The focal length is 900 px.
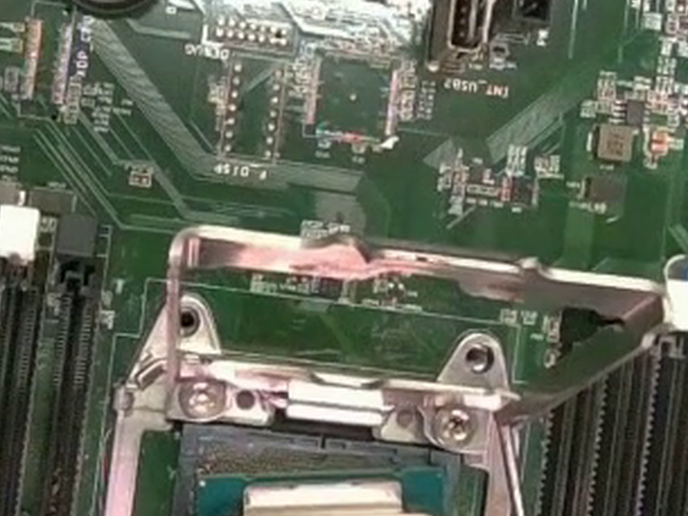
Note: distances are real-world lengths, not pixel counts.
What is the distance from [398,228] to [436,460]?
1.73 inches

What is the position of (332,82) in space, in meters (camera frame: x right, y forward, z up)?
(-0.002, 0.170, 0.033)

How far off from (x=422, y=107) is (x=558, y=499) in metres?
0.079

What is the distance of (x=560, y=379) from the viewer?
0.177 meters

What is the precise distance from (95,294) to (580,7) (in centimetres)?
10.8

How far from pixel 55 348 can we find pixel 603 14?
0.123 meters

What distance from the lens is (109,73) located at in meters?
0.163

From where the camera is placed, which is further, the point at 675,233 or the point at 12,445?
the point at 675,233

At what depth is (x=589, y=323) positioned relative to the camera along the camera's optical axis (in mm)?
178

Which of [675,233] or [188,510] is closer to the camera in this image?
[188,510]

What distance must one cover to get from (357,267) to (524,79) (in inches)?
1.93

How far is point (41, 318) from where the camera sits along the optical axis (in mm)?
158

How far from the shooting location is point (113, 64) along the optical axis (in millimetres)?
163

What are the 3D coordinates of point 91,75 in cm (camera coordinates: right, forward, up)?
(-4.7, 16.2, 3.4)

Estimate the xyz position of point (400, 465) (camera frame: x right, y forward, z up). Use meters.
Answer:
(0.010, 0.167, -0.038)

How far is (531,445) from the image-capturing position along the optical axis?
175 millimetres

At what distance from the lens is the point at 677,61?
181mm

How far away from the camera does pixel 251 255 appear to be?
16.5cm

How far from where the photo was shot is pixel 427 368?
0.173 metres

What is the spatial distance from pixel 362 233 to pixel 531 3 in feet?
0.172
